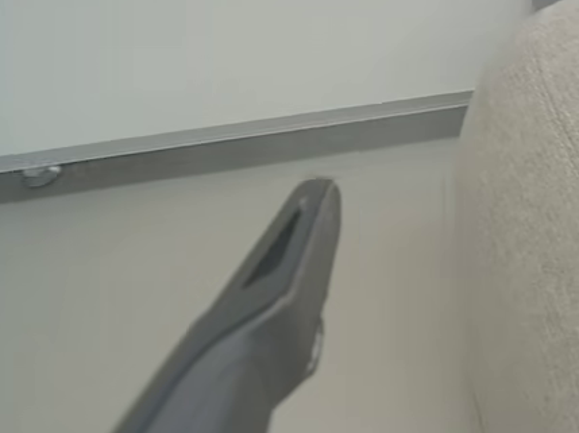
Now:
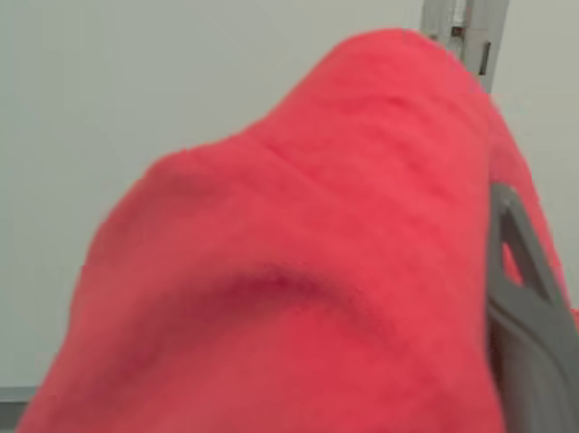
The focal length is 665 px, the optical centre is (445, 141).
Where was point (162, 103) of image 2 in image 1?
out of view
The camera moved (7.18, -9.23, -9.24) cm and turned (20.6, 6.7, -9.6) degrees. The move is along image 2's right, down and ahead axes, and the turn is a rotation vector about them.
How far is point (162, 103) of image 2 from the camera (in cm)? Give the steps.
In image 1: out of view, so can't triangulate
Estimated depth ~ 60.4 cm
